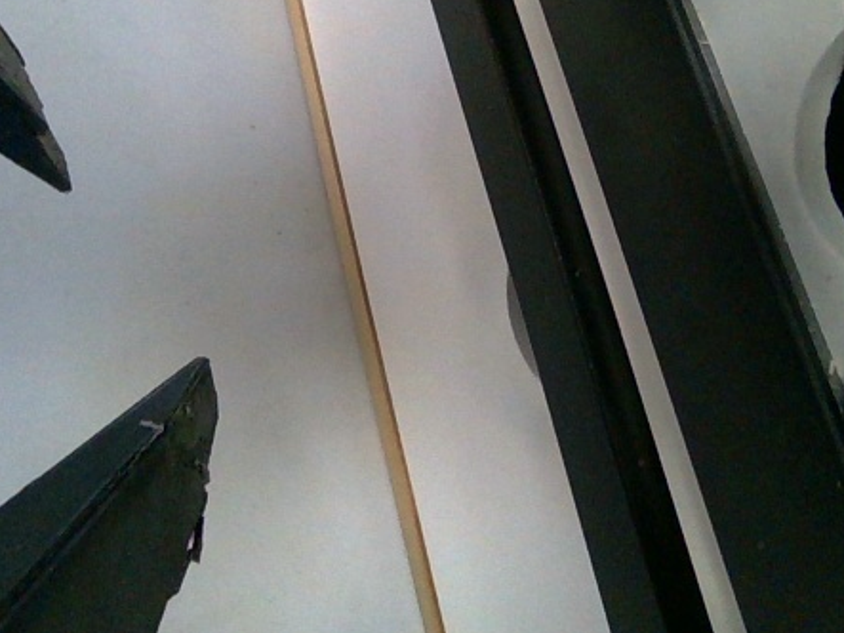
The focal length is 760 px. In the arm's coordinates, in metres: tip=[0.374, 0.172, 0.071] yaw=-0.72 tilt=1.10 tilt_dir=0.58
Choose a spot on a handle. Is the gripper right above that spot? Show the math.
Handle: at (511, 225)
Going straight down, the gripper lands at: (227, 513)
Offset right in the image: about 0.000 m
Offset up in the image: about 0.023 m
Image right, in the arm's axes = (cos(yaw), sin(yaw)) = (cos(-0.72), sin(-0.72)) = (0.752, -0.659)
Image up, in the arm's axes = (-sin(yaw), cos(yaw)) = (0.659, 0.752)
Move = offset right * image right + offset up * image up = 0.000 * (0.752, -0.659) + 0.023 * (0.659, 0.752) = (0.015, 0.017) m
New position = tip + move = (0.374, 0.172) + (0.015, 0.017) = (0.389, 0.189) m
Length of the move = sqrt(0.015^2 + 0.017^2) = 0.023 m
Lined up (within 0.02 m)? 0.023 >= 0.02, so no
